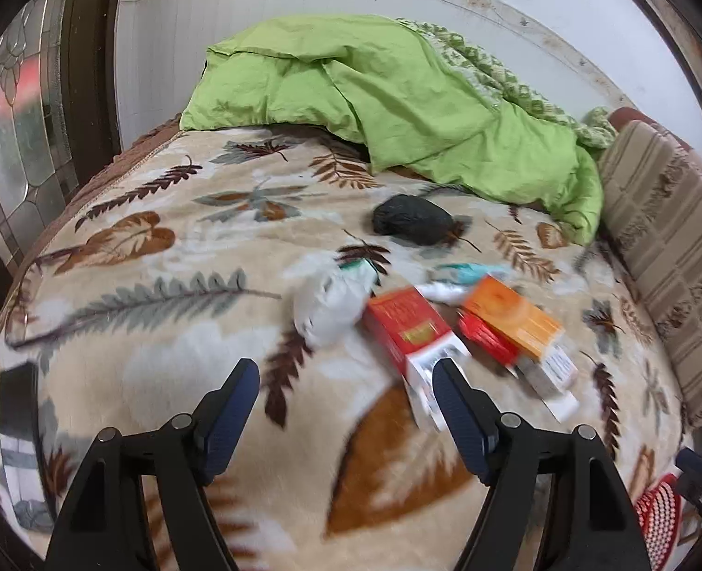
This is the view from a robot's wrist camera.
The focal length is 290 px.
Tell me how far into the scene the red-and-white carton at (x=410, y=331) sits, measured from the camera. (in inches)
9.0
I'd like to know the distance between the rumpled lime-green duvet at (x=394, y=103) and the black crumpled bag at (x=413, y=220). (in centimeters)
26.4
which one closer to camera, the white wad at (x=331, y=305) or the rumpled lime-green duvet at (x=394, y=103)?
white wad
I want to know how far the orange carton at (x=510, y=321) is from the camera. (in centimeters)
24.2
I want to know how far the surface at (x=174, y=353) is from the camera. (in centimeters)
19.5
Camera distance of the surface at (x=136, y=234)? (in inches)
10.8
